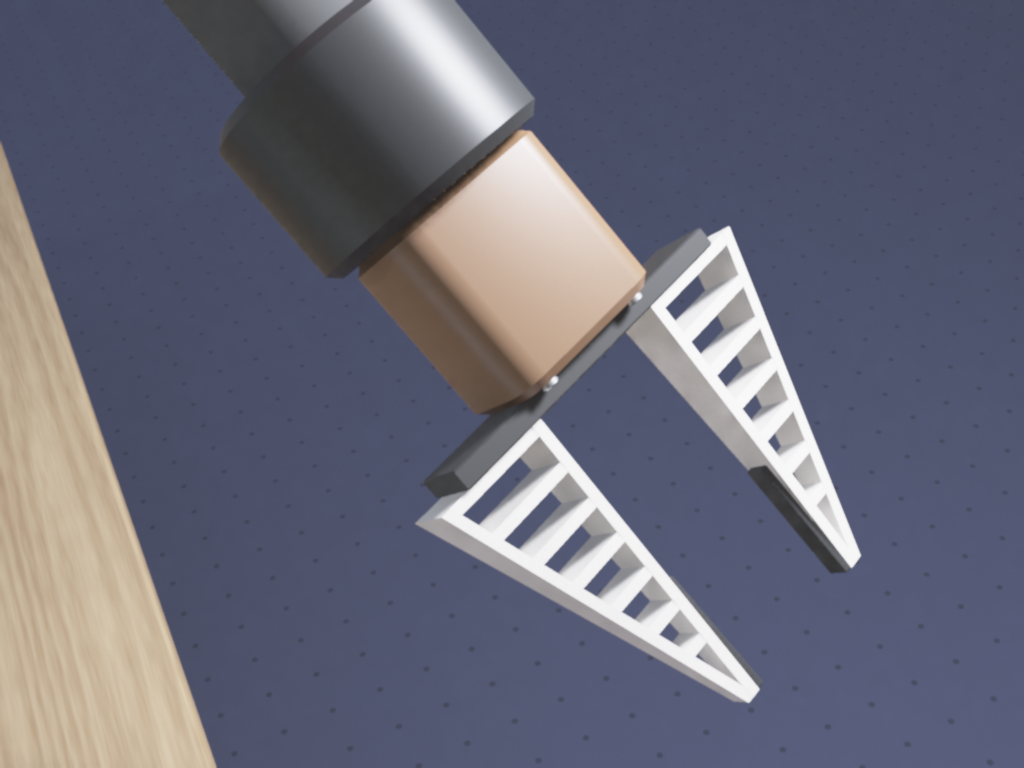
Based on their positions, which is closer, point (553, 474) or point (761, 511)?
point (553, 474)

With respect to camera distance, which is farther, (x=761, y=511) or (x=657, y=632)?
(x=761, y=511)

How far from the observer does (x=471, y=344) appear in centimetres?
29.5

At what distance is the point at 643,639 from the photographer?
12.15 inches

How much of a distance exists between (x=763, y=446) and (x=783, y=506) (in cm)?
1.9

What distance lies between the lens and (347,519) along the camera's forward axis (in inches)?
57.36

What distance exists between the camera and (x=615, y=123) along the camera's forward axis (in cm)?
217.6

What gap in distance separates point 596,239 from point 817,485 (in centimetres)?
9.6

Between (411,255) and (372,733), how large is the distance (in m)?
1.008

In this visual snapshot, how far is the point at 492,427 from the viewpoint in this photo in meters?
0.302

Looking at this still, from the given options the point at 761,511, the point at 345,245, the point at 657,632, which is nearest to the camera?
the point at 345,245

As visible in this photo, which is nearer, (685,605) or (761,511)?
(685,605)

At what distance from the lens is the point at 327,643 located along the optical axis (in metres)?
1.312

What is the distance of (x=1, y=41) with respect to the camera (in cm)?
274.6

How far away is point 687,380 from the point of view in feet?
1.098

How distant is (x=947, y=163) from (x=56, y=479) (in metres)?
1.705

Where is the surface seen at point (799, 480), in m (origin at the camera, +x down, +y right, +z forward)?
(0.027, 0.081, 0.349)

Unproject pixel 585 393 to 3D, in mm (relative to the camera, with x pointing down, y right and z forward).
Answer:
(12, 96, 1599)

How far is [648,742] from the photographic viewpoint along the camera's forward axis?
1181 millimetres

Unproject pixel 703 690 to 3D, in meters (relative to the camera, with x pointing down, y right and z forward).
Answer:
(0.304, 0.190, 1.222)

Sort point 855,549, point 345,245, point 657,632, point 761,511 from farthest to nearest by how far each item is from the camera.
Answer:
point 761,511 → point 855,549 → point 657,632 → point 345,245

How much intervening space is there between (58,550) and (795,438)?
1.141 feet

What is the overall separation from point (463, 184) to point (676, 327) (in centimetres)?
7.0
